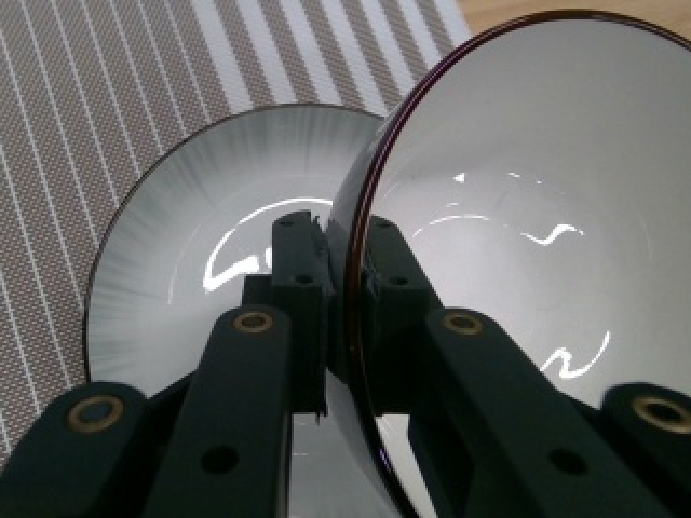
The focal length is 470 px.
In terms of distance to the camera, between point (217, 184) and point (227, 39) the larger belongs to point (227, 39).
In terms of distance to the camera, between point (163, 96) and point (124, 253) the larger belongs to point (163, 96).
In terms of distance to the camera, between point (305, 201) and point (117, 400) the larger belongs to point (305, 201).
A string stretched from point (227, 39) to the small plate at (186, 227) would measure 4.1 inches.
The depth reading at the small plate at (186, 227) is 7.4 inches.
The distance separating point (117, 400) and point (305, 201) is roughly 6.3 inches.
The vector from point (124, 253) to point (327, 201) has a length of 3.6 inches.
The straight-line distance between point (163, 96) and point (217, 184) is 2.2 inches.
